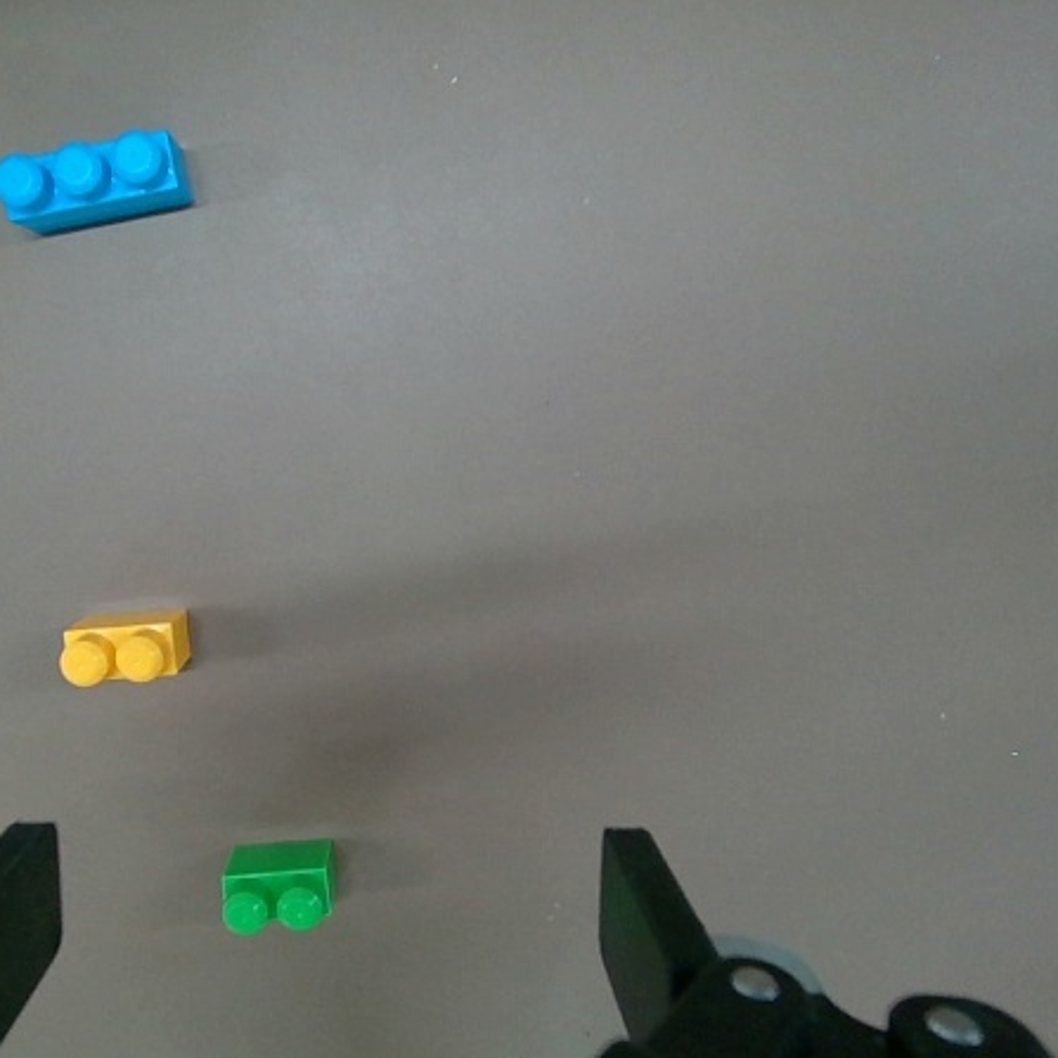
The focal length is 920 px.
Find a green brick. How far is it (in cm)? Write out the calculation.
Pixel: (280, 884)
Endpoints: (222, 892), (335, 883)
Apparent span = sqrt((335 - 222)**2 + (892 - 883)**2) = 113 px
Real span ~ 6.6 cm
Distance = focal length * real span / apparent span = 920 * 6.6 / 113 = 53.7 cm
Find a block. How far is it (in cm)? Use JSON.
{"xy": [126, 649], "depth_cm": 50.5}
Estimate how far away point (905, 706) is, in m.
0.56
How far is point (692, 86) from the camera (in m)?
0.52
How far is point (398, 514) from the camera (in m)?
0.55
